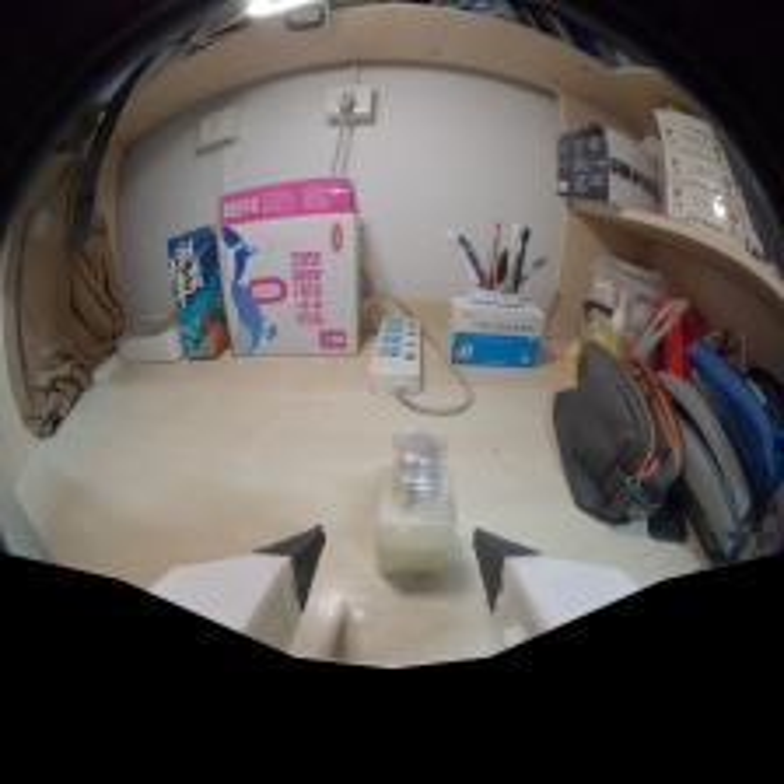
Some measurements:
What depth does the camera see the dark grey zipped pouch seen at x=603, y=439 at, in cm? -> 22.6cm.
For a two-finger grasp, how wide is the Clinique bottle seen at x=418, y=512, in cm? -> 4.3cm.
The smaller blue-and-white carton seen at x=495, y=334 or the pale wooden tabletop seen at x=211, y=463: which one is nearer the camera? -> The pale wooden tabletop.
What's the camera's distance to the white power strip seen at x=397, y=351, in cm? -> 43.0cm.
